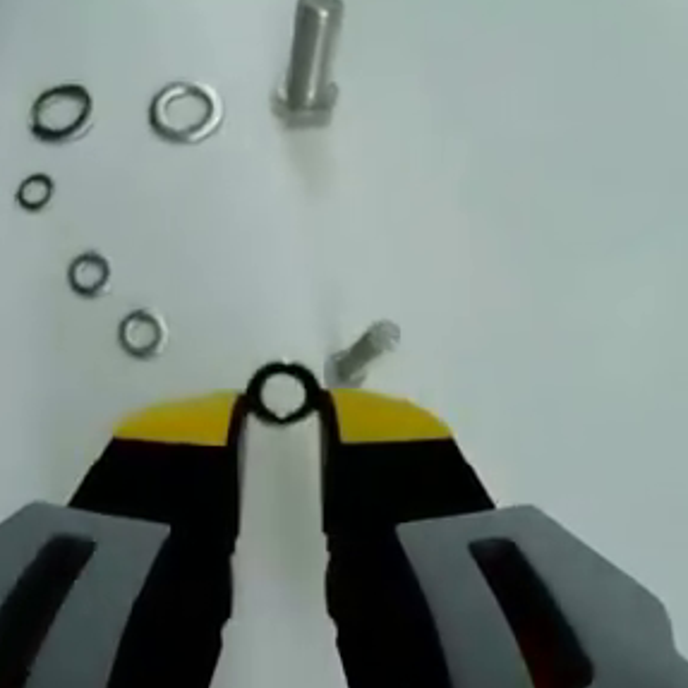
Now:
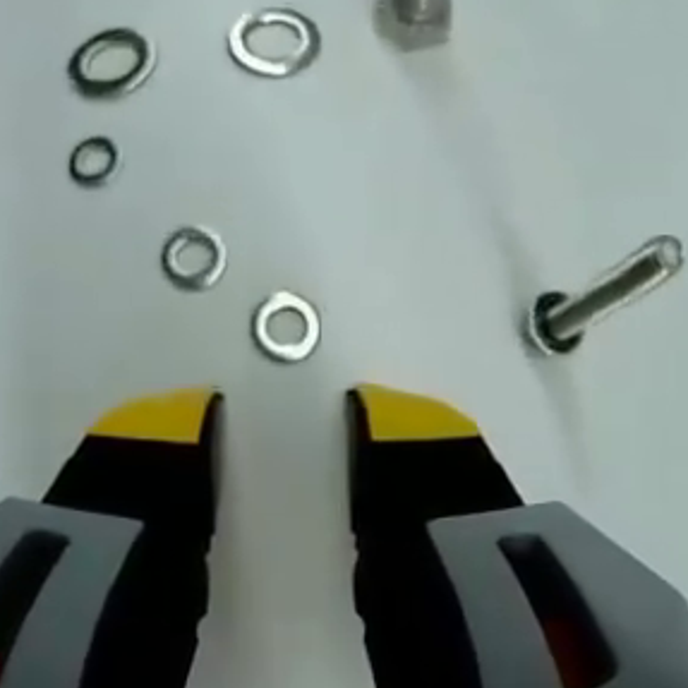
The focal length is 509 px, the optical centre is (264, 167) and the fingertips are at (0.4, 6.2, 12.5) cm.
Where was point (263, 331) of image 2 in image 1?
[128, 335]
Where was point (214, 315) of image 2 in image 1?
[98, 318]
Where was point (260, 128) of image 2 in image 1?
[160, 186]
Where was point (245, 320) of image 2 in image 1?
[118, 325]
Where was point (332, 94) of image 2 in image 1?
[221, 164]
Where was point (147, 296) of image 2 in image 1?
[56, 298]
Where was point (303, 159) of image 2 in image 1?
[184, 213]
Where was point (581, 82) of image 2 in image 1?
[446, 170]
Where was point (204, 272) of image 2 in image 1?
[97, 285]
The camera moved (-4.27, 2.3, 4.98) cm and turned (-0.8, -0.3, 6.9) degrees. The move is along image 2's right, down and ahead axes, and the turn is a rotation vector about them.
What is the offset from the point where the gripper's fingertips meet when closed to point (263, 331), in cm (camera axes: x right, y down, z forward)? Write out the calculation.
Same point in image 1: (128, 335)
Lens distortion: too large to triangulate
Estimated depth ≈ 13.4 cm
Right of the camera ≈ 0.0 cm
Down from the camera ≈ 4.5 cm
From the fingertips = (right, down, depth) − fingertips = (0.0, 4.5, 13.4) − (0.4, 6.2, 12.5) = (-0.4, -1.7, 0.9) cm
Between the fingers? maybe
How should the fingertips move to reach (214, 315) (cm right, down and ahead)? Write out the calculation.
Same point in image 1: (98, 318)
Lens distortion: too large to triangulate
Estimated depth ≈ 13.8 cm
Right of the camera ≈ -1.4 cm
Down from the camera ≈ 4.2 cm
From the fingertips = (right, down, depth) − fingertips = (-1.4, 4.2, 13.8) − (0.4, 6.2, 12.5) = (-1.8, -2.0, 1.3) cm
Between the fingers? no
